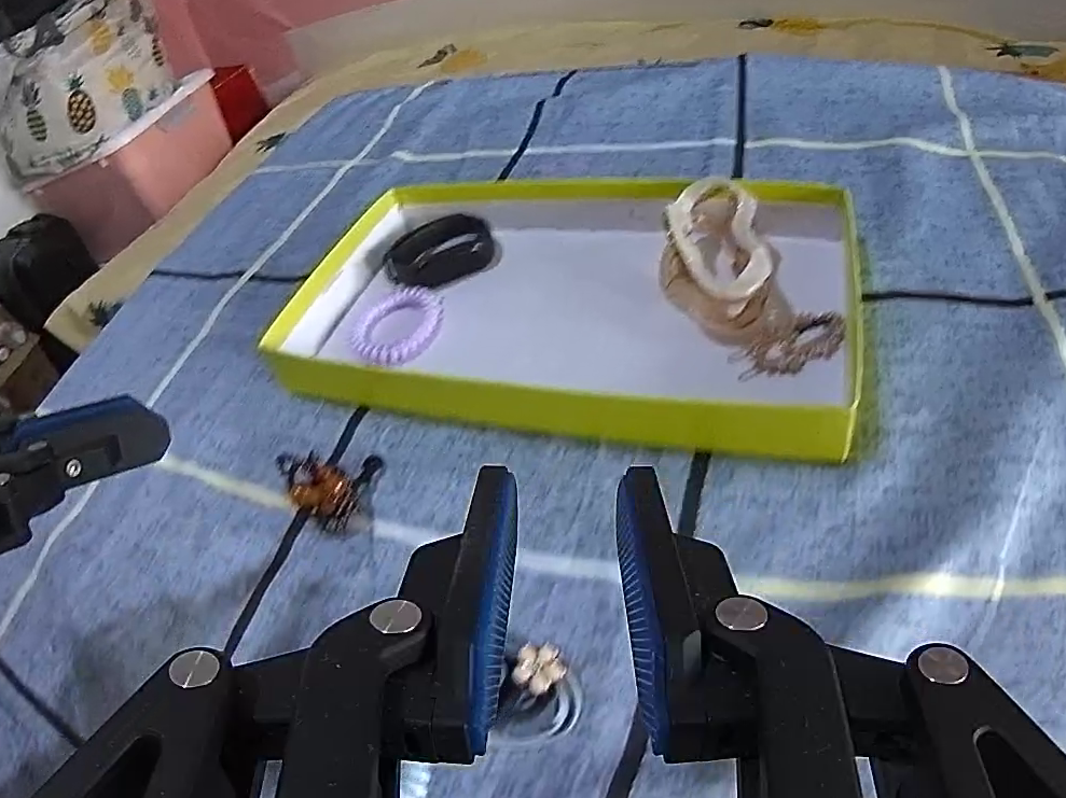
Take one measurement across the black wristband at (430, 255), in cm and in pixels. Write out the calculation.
True span ≈ 6.5 cm
Edge pixels: (385, 273), (491, 232)
Span in the image = √((491 - 385)² + (273 - 232)²) = 114 px
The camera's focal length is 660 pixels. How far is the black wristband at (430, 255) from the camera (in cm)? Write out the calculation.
Distance = focal length · true span / span in the image = 660 · 6.5 / 114 = 37.6 cm
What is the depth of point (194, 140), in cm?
136.9
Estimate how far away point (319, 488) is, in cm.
25.2
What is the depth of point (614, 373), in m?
0.297
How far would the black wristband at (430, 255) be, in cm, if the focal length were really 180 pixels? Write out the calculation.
Distance = focal length · true span / span in the image = 180 · 6.5 / 114 = 10.3 cm
